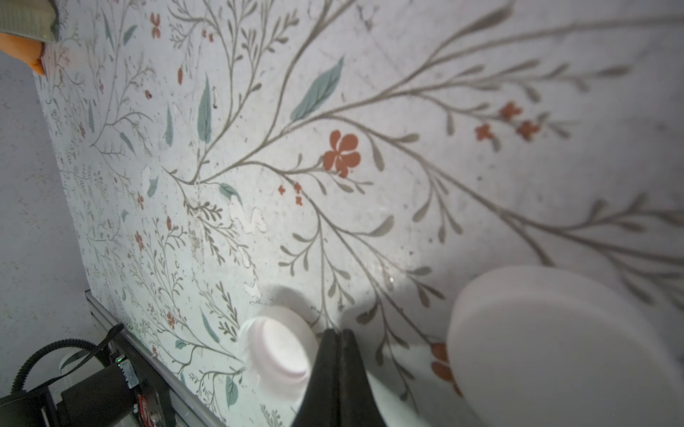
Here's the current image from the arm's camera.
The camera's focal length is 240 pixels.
1. Estimate the straight-line distance from the gripper tips to the white cap at [279, 344].
44 millimeters from the fingertips.
